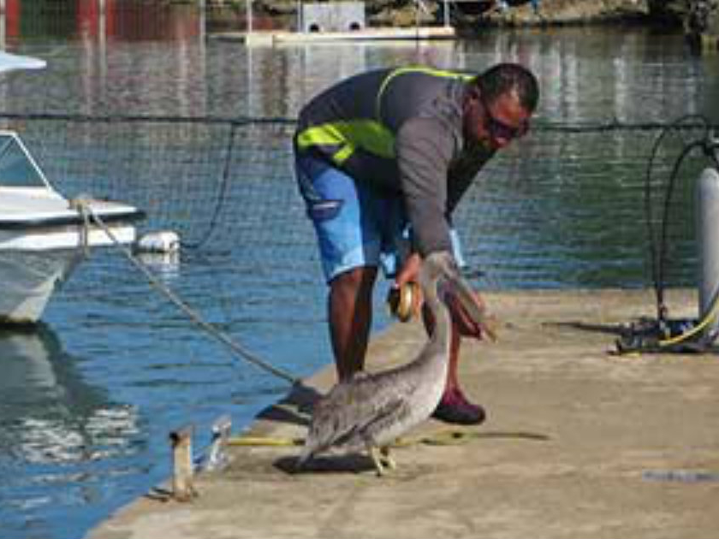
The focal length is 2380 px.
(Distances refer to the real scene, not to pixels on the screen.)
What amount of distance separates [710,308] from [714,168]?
773 millimetres

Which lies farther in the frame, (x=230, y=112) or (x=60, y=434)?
(x=230, y=112)

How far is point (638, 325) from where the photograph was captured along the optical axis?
1363 centimetres

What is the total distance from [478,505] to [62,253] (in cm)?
1108

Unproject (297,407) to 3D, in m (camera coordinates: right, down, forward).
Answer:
(-0.30, 0.67, 11.58)

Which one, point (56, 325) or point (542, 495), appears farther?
point (56, 325)

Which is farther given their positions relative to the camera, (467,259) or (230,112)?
(230,112)

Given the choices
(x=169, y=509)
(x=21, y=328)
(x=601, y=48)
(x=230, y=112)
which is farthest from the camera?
(x=601, y=48)

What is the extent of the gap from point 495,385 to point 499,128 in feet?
7.09

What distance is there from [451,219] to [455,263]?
129 cm

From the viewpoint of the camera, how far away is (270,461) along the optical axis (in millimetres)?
10332

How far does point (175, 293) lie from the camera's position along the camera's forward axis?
73.0ft

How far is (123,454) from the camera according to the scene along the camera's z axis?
48.1 ft

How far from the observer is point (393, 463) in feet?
32.9

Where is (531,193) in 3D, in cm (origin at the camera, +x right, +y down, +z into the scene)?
(220, -97, 3051)

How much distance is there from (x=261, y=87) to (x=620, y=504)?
48.5m

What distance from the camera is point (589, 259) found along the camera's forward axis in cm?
2518

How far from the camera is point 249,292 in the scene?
22.2m

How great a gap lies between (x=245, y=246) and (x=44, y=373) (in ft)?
22.0

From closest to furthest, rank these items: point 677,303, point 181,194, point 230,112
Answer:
point 677,303 → point 181,194 → point 230,112

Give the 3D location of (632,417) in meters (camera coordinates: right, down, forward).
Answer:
(1.27, 0.69, 11.08)

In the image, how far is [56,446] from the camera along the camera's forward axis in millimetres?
15066

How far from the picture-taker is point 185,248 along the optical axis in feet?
80.7
